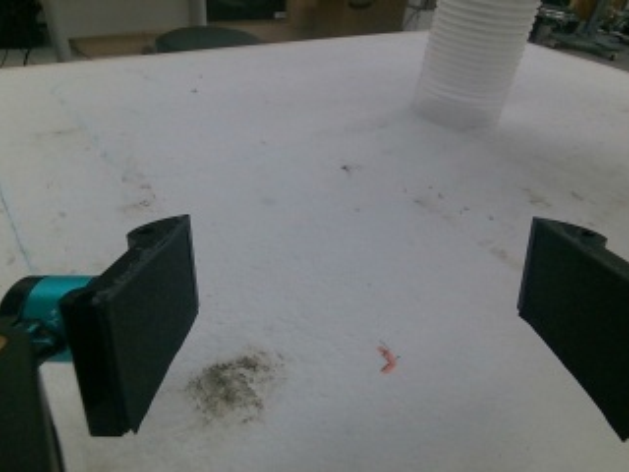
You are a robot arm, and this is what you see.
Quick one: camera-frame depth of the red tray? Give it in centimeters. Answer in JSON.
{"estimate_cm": null}
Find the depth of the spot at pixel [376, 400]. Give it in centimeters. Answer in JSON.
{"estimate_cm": 14.2}
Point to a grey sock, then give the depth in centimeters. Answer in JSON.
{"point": null, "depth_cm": null}
